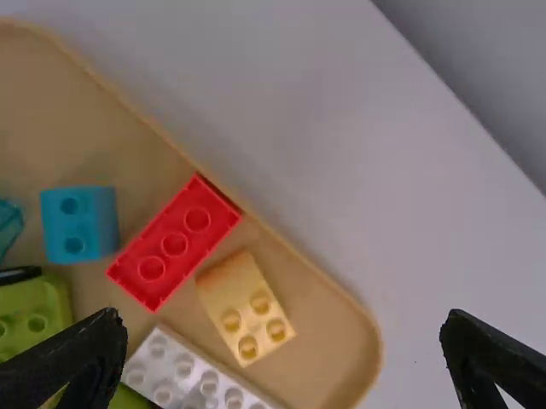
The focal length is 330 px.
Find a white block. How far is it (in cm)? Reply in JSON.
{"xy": [192, 375], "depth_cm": 17.3}
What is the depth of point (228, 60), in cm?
17.6
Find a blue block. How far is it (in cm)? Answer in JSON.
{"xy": [79, 223], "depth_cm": 14.5}
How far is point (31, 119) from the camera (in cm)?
16.3
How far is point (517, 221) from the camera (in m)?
0.208
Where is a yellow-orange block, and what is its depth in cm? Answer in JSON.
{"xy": [246, 309], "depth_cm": 17.2}
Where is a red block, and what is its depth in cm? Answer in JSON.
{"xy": [175, 243], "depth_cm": 16.8}
